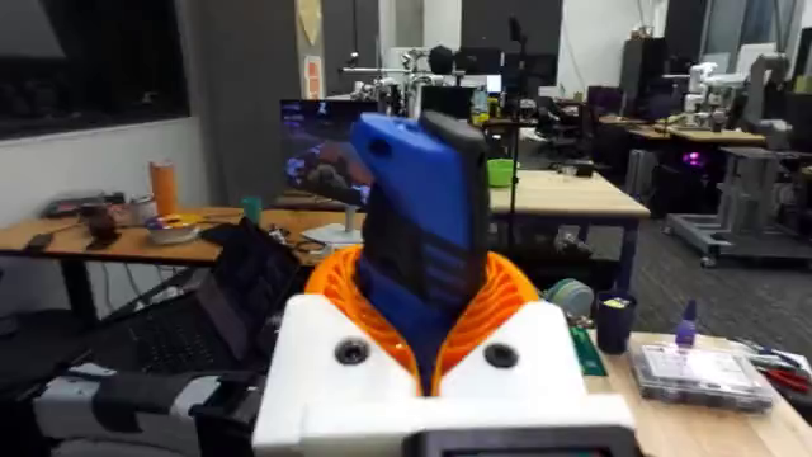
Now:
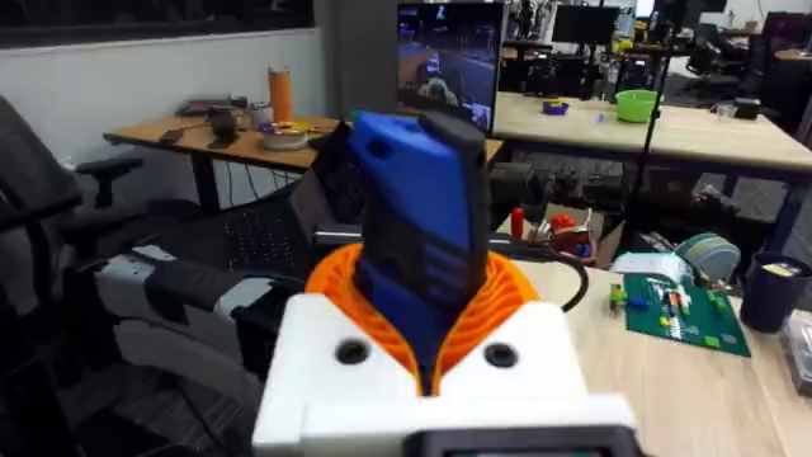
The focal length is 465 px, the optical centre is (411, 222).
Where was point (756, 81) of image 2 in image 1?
[589, 143]
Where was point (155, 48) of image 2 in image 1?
[12, 150]
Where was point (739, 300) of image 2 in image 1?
[594, 331]
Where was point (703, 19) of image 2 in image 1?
[541, 93]
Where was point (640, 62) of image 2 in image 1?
[496, 136]
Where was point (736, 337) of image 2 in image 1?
[595, 361]
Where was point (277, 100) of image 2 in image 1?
[161, 194]
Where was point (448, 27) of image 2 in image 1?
[330, 120]
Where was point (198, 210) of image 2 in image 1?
[80, 319]
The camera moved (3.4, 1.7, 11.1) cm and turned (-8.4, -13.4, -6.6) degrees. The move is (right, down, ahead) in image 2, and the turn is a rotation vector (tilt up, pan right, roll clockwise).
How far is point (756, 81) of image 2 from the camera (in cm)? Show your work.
Same point in image 1: (589, 143)
Lens distortion: small
With the camera's turn undone = (589, 143) rotated by (8.4, 13.4, 6.6) degrees = (753, 86)
Parallax in y = 86 − 81 = 5 px, too small to triangulate
Depth ≈ 513.2 cm
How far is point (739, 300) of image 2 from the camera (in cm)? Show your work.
Same point in image 1: (594, 331)
Lens distortion: small
With the camera's turn undone = (594, 331) rotated by (8.4, 13.4, 6.6) degrees = (715, 299)
Parallax in x = 715 − 739 = -24 px
Pixels from centre = 715 − 411 = 304 px
Depth = (focal length × move right − pixels from centre × move ahead) / parallax = (465 × 3.4 − 304 × 11.1) / (-24) = (1581 − 3374.4) / (-24) = -1793.4 / (-24) = 74.7 cm
